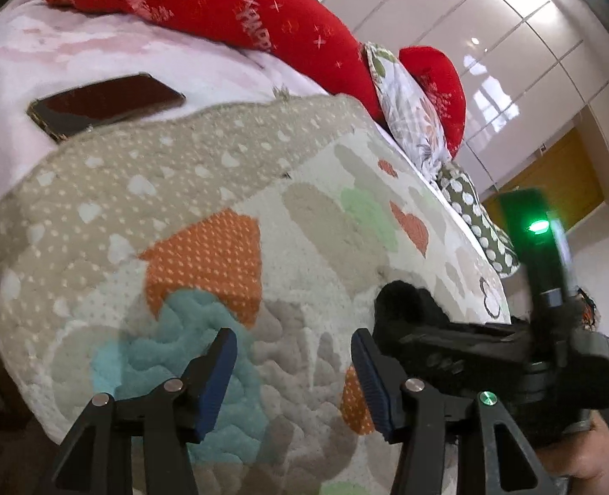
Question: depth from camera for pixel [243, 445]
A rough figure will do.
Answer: Somewhere near 4 inches.

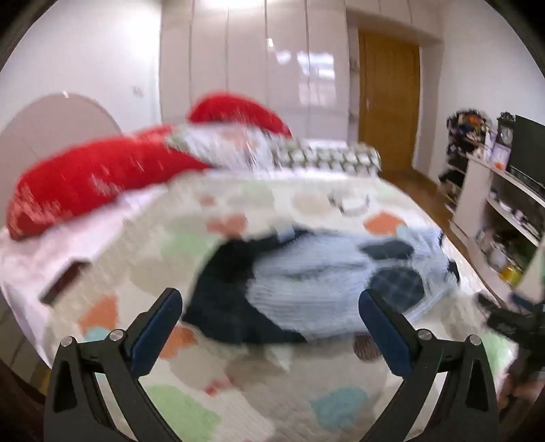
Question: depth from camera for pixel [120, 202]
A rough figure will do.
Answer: Somewhere near 24 inches.

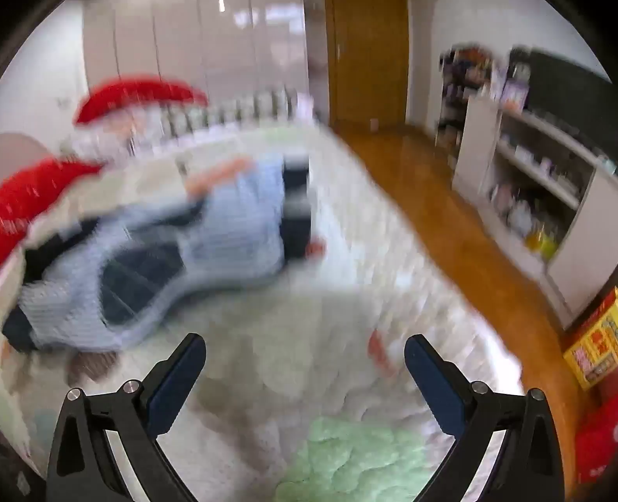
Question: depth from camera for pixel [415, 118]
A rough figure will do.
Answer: Somewhere near 94 inches.

